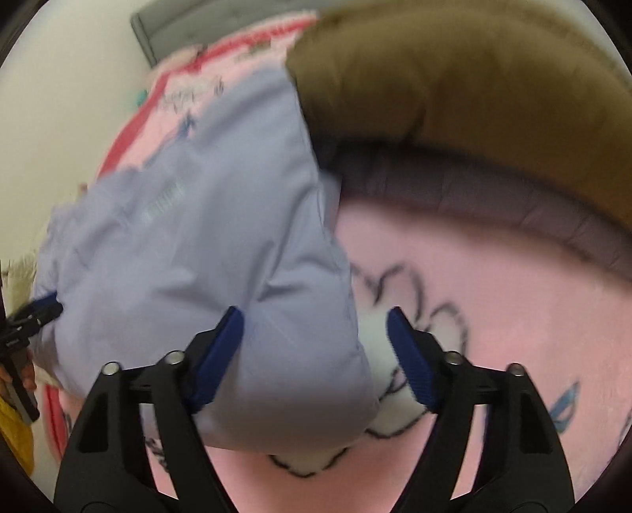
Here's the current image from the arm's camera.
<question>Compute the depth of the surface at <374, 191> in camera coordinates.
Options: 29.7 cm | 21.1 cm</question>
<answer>21.1 cm</answer>
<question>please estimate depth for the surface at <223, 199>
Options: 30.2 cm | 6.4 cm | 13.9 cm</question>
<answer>13.9 cm</answer>
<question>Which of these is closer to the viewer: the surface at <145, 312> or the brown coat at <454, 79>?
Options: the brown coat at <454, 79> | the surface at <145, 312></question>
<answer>the brown coat at <454, 79></answer>
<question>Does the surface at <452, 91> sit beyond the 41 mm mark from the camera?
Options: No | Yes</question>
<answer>Yes</answer>
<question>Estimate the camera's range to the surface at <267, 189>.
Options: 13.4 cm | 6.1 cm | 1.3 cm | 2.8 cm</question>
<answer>13.4 cm</answer>
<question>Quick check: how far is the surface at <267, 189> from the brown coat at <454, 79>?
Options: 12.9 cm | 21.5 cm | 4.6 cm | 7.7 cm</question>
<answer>12.9 cm</answer>
